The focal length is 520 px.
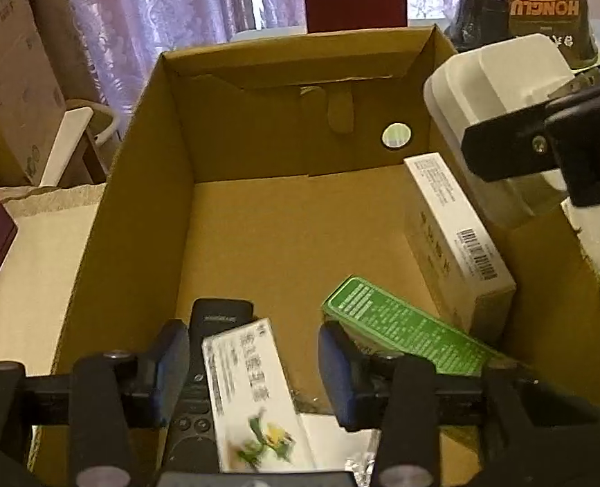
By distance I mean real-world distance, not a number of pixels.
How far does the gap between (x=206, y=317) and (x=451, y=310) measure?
0.15 m

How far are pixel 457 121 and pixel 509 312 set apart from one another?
0.15 metres

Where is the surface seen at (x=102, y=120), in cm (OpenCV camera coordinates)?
(-60.9, -38.0, 148.3)

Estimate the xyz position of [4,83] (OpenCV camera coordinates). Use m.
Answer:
(-0.611, -0.327, 0.907)

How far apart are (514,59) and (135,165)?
216 millimetres

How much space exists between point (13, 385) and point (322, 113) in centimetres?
34.7

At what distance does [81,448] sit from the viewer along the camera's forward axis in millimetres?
67

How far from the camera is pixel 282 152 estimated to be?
0.42 metres

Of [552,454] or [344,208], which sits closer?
[552,454]

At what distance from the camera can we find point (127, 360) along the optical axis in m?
0.11

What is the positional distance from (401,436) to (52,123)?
1.30 metres

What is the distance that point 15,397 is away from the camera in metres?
0.08

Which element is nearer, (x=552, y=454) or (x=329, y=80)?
(x=552, y=454)

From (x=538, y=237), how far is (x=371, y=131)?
0.699ft

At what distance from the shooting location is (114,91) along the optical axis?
1625 mm

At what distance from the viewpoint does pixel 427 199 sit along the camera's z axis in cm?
30.5

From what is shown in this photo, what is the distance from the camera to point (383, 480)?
0.06 metres

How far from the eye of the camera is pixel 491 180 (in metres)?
0.15

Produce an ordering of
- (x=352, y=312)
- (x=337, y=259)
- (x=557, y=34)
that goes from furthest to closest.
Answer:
(x=557, y=34), (x=337, y=259), (x=352, y=312)

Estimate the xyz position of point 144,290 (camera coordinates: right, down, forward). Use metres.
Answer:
(-0.088, 0.027, 0.285)

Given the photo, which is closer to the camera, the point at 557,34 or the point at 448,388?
the point at 448,388

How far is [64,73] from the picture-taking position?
1.58m

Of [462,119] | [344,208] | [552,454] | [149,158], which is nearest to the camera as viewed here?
[552,454]
